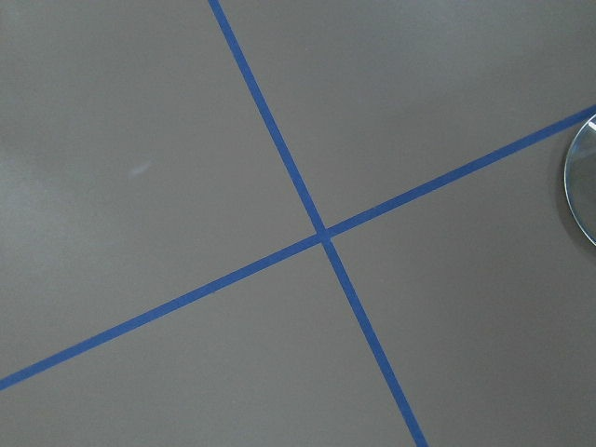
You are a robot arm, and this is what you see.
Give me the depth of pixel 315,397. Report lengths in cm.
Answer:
42.0cm
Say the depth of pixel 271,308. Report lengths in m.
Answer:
0.432m
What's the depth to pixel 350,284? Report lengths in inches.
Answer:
17.0in
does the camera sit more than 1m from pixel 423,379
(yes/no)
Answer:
no
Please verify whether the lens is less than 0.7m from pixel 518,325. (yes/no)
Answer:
yes
